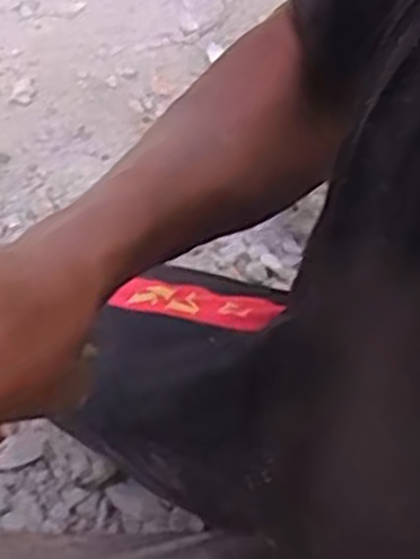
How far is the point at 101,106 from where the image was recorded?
3.468 feet

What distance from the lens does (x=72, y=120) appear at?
105.1 centimetres

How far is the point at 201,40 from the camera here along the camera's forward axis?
1.097 m

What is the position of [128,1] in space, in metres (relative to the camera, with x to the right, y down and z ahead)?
(-0.111, -0.376, 1.137)

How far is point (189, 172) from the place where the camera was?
39.7cm

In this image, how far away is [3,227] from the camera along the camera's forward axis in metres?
0.989

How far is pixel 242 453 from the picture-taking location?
572 millimetres

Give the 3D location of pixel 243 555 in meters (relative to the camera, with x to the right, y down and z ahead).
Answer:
(0.019, 0.154, 0.502)

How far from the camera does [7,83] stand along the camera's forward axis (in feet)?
3.527

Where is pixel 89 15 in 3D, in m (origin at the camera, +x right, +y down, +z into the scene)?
(-0.162, -0.355, 1.131)

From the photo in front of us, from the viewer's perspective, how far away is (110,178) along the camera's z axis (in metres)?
0.393

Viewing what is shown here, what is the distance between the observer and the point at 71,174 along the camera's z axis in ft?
3.326

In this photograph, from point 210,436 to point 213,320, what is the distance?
3.47 inches
